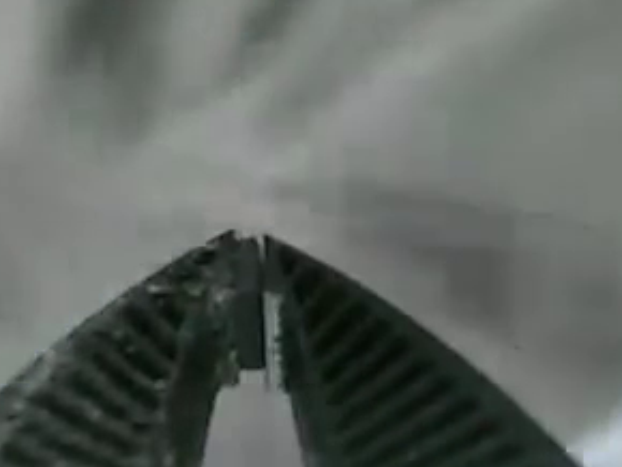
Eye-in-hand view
Pick the nearer of the surface at [361, 369] and the surface at [423, 174].
Answer:
The surface at [361, 369]
Pick the nearer of the surface at [129, 360] and the surface at [616, 208].
Answer:
The surface at [129, 360]
Pick the nearer of the surface at [425, 71] and the surface at [419, 386].
Answer:
The surface at [419, 386]
how far away is the surface at [52, 155] from the camera in this shot
Answer:
161mm
